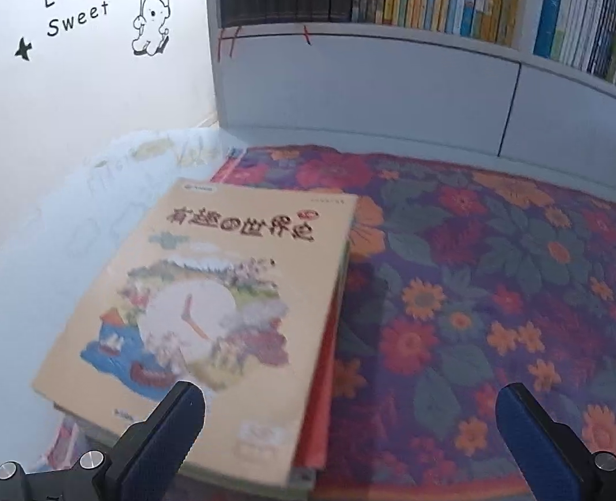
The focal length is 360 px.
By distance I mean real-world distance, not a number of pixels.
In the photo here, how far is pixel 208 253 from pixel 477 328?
0.22m

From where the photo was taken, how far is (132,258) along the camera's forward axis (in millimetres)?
237

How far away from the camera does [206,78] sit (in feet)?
7.92

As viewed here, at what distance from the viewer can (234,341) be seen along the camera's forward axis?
189 mm

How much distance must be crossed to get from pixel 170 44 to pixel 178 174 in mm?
1994

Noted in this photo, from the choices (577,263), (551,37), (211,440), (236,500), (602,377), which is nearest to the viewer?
(211,440)

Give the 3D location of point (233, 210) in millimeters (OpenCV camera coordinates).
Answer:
(-60, -33, 281)

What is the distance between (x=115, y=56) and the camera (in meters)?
1.47

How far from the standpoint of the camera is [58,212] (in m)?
0.45

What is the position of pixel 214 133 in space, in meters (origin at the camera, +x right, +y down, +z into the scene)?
(-0.171, -0.212, 0.603)

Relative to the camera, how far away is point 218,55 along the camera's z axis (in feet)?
1.70

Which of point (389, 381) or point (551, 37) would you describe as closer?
point (389, 381)

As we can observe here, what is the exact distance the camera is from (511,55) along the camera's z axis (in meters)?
0.41

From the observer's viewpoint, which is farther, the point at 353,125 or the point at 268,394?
the point at 353,125

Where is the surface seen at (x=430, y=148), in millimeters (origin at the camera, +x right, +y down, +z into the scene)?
(191, -167, 528)

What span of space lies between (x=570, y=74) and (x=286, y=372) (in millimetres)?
586

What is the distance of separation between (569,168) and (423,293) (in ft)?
1.49

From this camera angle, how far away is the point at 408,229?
35.6 cm

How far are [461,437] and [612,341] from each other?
19.2 cm

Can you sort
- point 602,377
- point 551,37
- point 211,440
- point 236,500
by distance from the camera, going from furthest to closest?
1. point 551,37
2. point 602,377
3. point 236,500
4. point 211,440

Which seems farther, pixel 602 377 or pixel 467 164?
pixel 467 164

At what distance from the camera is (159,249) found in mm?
245

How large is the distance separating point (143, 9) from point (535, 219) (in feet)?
7.17
